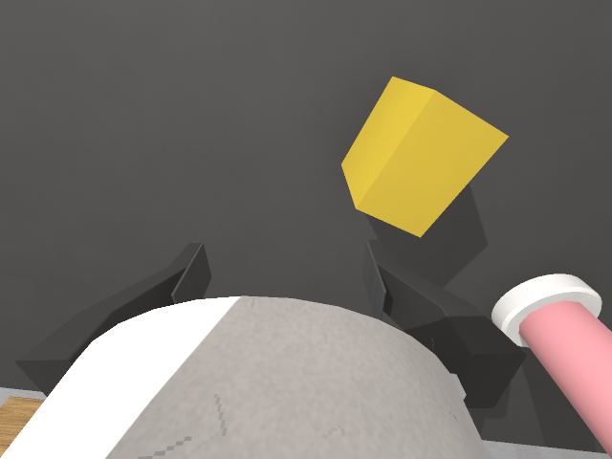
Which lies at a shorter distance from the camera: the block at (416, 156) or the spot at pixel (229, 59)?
The block at (416, 156) and the spot at pixel (229, 59) differ in depth, and the closer of them is the block at (416, 156).
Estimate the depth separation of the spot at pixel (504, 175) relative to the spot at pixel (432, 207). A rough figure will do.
Seen from the camera, the spot at pixel (504, 175) lies further off than the spot at pixel (432, 207) by about 6 cm.
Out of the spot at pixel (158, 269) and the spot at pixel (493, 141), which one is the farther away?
Of the spot at pixel (158, 269) and the spot at pixel (493, 141), the one sitting further away is the spot at pixel (158, 269).
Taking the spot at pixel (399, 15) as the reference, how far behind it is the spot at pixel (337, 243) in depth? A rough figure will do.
Depth-wise, the spot at pixel (337, 243) exceeds the spot at pixel (399, 15) by 9 cm.
